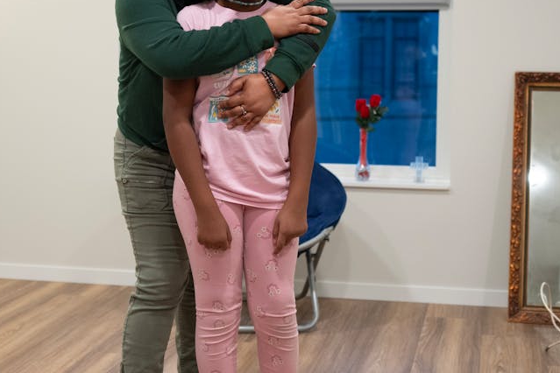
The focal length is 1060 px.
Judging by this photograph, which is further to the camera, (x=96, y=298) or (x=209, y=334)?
(x=96, y=298)

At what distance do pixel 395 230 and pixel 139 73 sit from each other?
93.2 inches

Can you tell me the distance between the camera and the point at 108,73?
4.75 meters

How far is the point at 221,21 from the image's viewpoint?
7.82 feet

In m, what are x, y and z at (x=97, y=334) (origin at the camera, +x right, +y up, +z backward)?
(-0.68, -0.55, -3.97)

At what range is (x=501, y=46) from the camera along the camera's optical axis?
14.7ft

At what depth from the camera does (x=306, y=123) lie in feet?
8.09

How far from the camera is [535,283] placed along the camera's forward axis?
14.4 ft

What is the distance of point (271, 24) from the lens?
2.34 metres

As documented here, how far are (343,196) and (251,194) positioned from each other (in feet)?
6.29

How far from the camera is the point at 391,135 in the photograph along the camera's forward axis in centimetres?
482

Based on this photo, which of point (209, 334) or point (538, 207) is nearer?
point (209, 334)

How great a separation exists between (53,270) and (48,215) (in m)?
0.25

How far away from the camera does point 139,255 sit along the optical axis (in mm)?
2554

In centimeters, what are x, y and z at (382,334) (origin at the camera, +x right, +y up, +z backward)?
(38, -55, -409)

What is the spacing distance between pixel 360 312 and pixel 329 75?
1093 mm

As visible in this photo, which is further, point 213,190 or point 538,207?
point 538,207

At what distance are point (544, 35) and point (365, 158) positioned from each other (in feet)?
2.98

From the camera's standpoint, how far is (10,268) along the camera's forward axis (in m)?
4.92

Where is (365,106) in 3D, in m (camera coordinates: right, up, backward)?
(0.36, 0.34, -4.57)

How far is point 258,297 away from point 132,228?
350 millimetres
